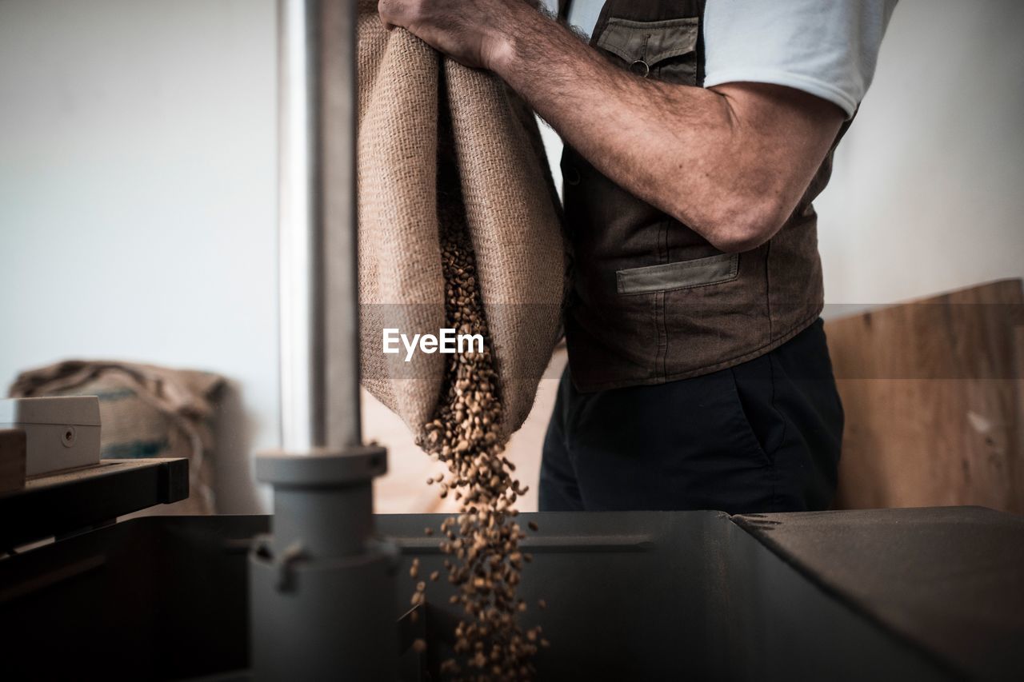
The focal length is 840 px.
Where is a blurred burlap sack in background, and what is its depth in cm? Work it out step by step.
Position in the image: (142, 416)
Endpoints: (28, 371), (210, 452)
Size in pixels = √((210 - 28)² + (452 - 371)²) = 199 px
Actual size ≈ 42.3 cm
Distance = focal length · actual size / size in pixels = 840 · 42.3 / 199 = 178.6 cm
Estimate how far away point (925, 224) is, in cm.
126.2
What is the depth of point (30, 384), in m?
1.712
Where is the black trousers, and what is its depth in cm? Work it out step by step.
Position in the image: (702, 438)
Endpoints: (542, 465), (841, 416)
Size in pixels = √((841 - 542)² + (465 - 416)²) = 303 px
Actual size ≈ 31.8 cm
Distance = focal length · actual size / size in pixels = 840 · 31.8 / 303 = 88.2 cm
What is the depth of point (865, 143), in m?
1.423
